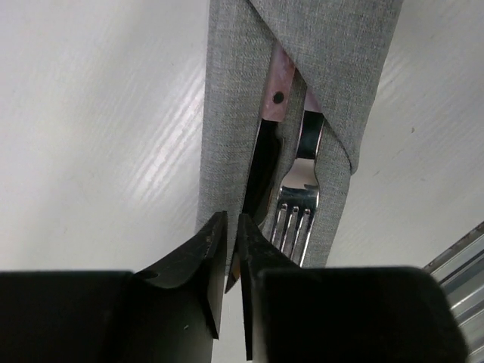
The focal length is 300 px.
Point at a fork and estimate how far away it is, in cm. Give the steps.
Location: (298, 193)
Opposite edges: (281, 184), (318, 190)
Span in the image = √((318 − 281)² + (190 − 184)²) = 37 px
Actual span ≈ 2.2 cm
Depth = focal length × actual span / span in the image = 300 × 2.2 / 37 = 17.8 cm
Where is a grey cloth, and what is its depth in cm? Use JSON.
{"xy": [336, 41], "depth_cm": 13.9}
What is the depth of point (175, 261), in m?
0.09
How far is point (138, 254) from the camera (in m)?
0.22
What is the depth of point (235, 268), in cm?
19.5
